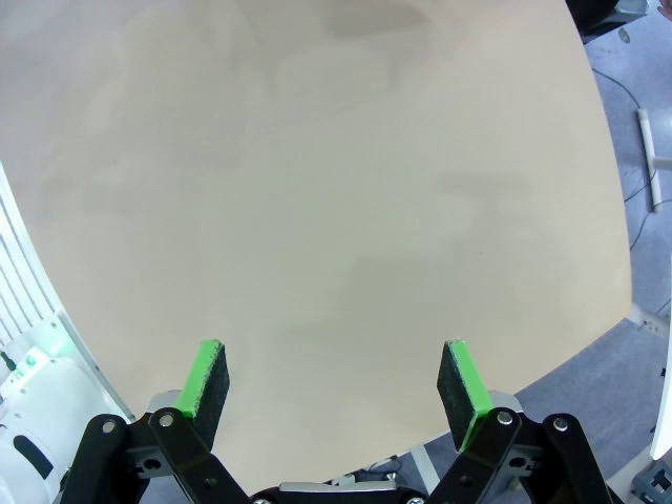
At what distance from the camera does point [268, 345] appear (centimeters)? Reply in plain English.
From where the picture was taken, point [268, 345] is about 33.4 cm away.

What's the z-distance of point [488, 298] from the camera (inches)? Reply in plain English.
The range from the camera to point [488, 298] is 14.0 in.

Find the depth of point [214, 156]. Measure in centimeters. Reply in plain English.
The depth of point [214, 156] is 28.8 cm.

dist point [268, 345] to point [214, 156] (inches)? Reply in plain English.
A string stretched from point [268, 345] to point [214, 156] would measure 6.8 in.

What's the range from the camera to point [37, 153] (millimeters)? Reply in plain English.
The camera sees point [37, 153] at a depth of 259 mm.

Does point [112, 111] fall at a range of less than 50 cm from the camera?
Yep

